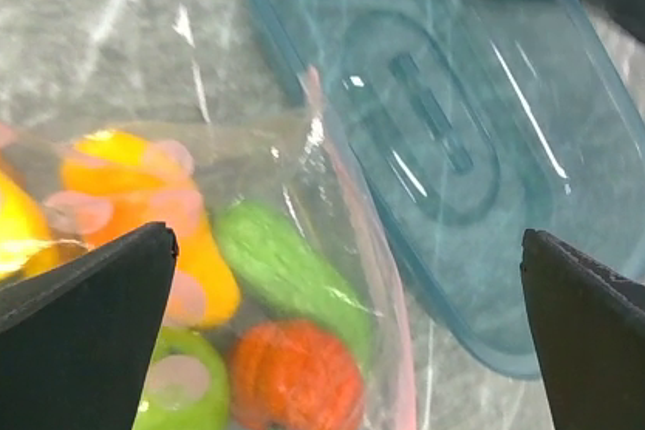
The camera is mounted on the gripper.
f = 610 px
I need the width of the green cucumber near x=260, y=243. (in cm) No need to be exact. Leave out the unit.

4

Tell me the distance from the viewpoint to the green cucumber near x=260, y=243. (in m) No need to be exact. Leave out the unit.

0.33

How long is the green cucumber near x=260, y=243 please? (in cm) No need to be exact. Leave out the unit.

11

